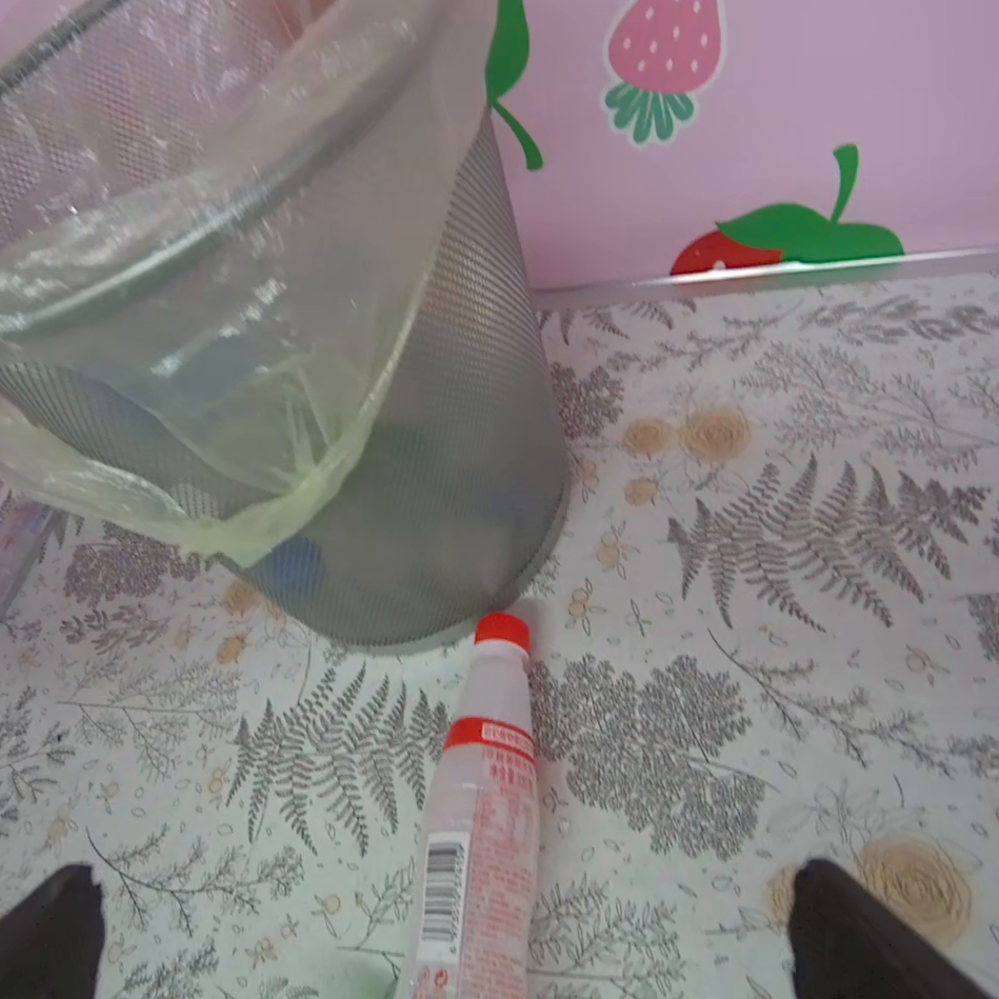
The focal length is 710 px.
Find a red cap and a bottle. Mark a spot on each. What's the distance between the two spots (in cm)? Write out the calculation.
Red cap: at (497, 631), depth ≈ 38.3 cm
Bottle: at (462, 990), depth ≈ 27.3 cm
Offset in the image plane ≈ 11.3 cm
Depth offset = 38.3 − 27.3 = 11.0 cm
Total distance = √(offset in the image plane² + depth offset²) = √(11.3² + 11.0²) = 15.8 cm
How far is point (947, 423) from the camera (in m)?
0.388
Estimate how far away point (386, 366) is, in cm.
24.2
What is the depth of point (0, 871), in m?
0.450
